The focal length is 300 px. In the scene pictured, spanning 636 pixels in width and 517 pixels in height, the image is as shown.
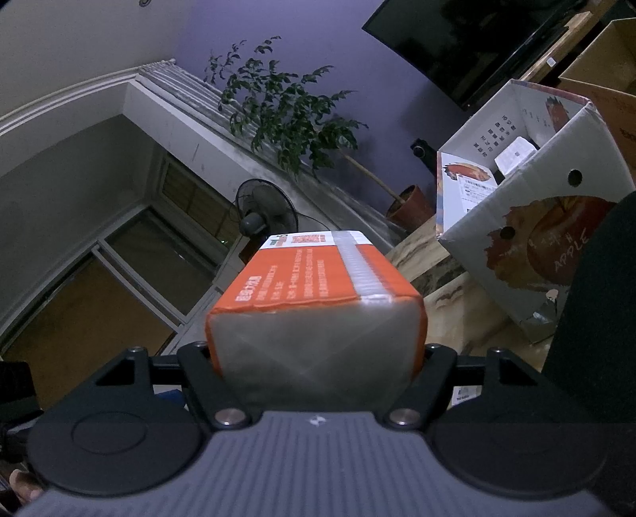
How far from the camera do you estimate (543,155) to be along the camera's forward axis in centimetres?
19.1

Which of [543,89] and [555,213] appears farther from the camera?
[543,89]

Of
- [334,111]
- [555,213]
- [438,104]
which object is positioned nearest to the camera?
[555,213]

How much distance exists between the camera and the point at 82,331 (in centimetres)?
205.8

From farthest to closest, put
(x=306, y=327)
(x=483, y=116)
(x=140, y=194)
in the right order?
1. (x=140, y=194)
2. (x=483, y=116)
3. (x=306, y=327)

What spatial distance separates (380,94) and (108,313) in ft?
9.473

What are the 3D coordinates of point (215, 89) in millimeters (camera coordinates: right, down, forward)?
(-755, -1244, 1798)

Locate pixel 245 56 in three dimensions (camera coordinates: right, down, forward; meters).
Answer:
(-0.507, -1.385, 1.617)

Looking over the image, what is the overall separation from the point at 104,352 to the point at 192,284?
119.4 cm

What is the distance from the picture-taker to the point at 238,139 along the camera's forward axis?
1.712 m

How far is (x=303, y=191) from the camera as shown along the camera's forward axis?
1.790 meters

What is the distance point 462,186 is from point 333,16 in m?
1.612

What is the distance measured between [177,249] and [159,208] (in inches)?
23.14

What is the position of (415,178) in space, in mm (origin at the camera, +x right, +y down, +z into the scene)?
(606, -526, 1782)

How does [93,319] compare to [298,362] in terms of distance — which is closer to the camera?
[298,362]

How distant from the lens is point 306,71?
1584mm

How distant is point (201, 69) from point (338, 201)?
1471 mm

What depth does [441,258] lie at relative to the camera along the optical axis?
0.717 metres

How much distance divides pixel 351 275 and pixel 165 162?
10.923ft

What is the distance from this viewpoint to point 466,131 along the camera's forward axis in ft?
1.532

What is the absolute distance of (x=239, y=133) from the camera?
1.684 meters

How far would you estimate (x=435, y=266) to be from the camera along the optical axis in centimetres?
71.4

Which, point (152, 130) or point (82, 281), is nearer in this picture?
point (152, 130)
